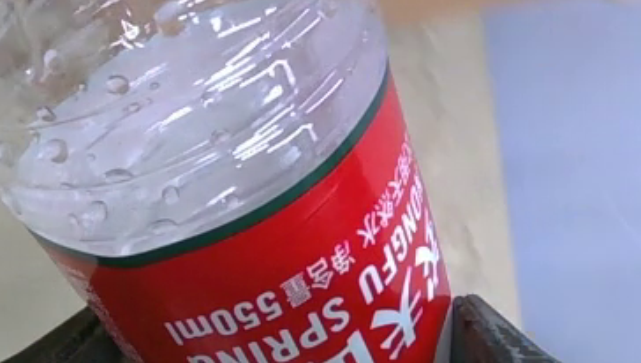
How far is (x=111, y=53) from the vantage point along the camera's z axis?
8.2 cm

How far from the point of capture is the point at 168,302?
3.89 inches

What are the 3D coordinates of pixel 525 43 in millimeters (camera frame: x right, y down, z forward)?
(201, -135, 739)

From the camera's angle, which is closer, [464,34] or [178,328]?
[178,328]

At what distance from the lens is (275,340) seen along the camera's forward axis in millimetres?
103

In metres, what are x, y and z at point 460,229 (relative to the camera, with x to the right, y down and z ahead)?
(0.121, 0.042, 0.652)

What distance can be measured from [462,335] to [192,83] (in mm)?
63

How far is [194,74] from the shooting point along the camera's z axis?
84mm

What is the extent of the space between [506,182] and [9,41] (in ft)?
2.34

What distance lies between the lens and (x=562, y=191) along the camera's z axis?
2.418 ft

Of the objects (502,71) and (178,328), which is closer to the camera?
(178,328)

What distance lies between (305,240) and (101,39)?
0.03 metres

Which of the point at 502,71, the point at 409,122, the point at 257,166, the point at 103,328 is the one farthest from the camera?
the point at 502,71

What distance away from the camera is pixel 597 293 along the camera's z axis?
731 mm

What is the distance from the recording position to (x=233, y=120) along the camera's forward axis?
0.09 meters

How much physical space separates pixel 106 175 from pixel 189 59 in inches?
0.67

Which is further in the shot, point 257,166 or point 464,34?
point 464,34

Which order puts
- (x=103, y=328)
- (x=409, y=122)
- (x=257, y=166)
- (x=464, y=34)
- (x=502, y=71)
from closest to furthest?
(x=257, y=166)
(x=103, y=328)
(x=409, y=122)
(x=464, y=34)
(x=502, y=71)

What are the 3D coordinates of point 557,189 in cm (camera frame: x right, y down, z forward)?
(23.3, 0.8, 74.0)

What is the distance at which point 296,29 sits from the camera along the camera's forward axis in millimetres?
89

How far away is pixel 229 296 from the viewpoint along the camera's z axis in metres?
0.10

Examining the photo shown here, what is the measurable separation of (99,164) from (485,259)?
0.63 m

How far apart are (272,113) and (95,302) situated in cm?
3.9
